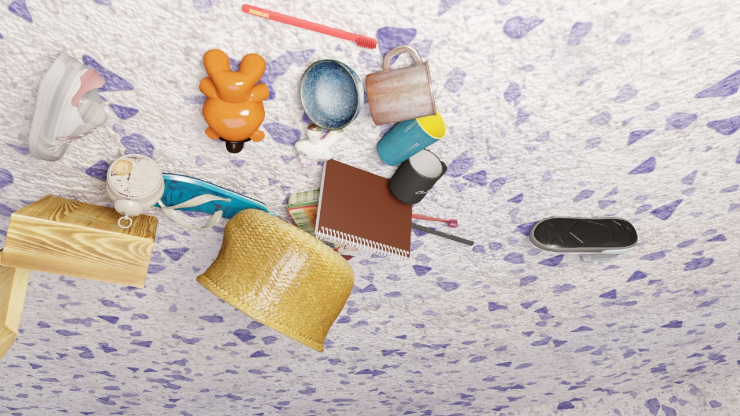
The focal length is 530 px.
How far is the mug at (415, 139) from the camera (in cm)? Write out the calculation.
Opposite edges: (378, 155), (442, 117)
Physical size parallel to the image plane ≈ 13.7 cm
Size in pixels = sqrt((442 - 378)^2 + (155 - 117)^2) = 74 px
Depth = focal length * physical size / size in pixels = 530 * 13.7 / 74 = 98.1 cm
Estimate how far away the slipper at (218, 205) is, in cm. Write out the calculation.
Opposite edges: (164, 184), (269, 212)
Physical size parallel to the image plane ≈ 23.0 cm
Size in pixels = sqrt((269 - 164)^2 + (212 - 184)^2) = 109 px
Depth = focal length * physical size / size in pixels = 530 * 23.0 / 109 = 111.8 cm
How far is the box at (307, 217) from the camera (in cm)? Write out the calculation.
Opposite edges: (310, 190), (351, 257)
Physical size parallel to the image plane ≈ 17.8 cm
Size in pixels = sqrt((351 - 310)^2 + (257 - 190)^2) = 79 px
Depth = focal length * physical size / size in pixels = 530 * 17.8 / 79 = 119.4 cm
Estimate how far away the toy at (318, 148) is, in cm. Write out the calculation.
Opposite edges: (301, 164), (342, 130)
Physical size parallel to the image plane ≈ 10.2 cm
Size in pixels = sqrt((342 - 301)^2 + (164 - 130)^2) = 53 px
Depth = focal length * physical size / size in pixels = 530 * 10.2 / 53 = 102.0 cm
